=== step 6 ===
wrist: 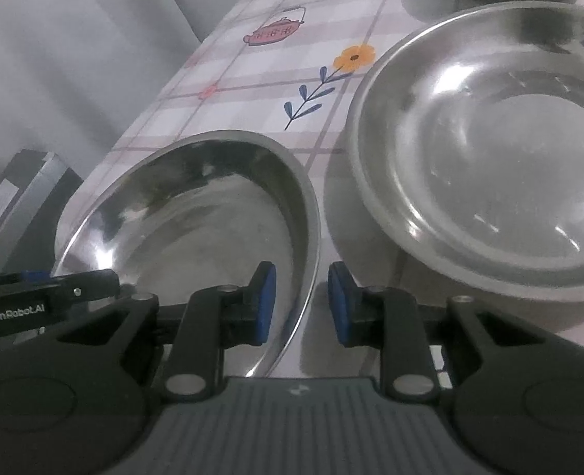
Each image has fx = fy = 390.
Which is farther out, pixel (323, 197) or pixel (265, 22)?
That's pixel (265, 22).
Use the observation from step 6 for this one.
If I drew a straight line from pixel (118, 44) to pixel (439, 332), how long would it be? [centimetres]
Straight line: 133.3 centimetres.
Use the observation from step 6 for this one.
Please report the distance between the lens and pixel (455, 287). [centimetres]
I'd estimate 15.8 centimetres.
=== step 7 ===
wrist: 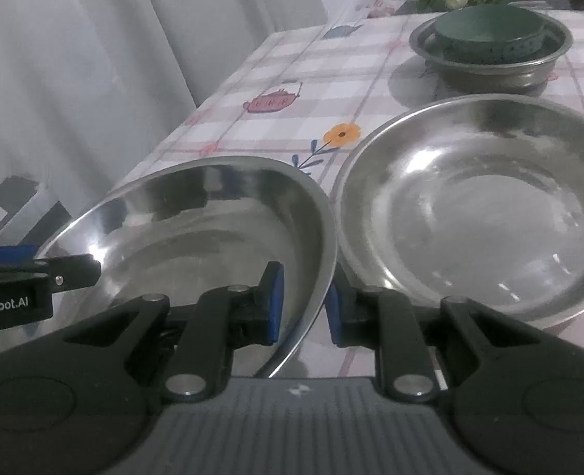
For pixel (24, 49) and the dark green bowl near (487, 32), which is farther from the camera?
Pixel (24, 49), I'd say.
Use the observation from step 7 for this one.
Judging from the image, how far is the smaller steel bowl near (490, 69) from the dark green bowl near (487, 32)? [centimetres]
Around 6.1 centimetres, point to point.
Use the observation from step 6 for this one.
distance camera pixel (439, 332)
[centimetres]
Pixel (439, 332) sits about 8.8 centimetres away.
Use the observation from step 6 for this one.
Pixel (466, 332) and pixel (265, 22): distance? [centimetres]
About 41.8 centimetres apart.
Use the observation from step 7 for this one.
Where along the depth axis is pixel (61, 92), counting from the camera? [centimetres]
Estimated at 102.4 centimetres.
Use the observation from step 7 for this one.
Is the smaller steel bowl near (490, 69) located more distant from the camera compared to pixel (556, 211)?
Yep
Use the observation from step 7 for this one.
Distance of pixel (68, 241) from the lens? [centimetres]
Approximately 19.7 centimetres.
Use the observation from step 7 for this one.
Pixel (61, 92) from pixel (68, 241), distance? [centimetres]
roughly 112.7 centimetres
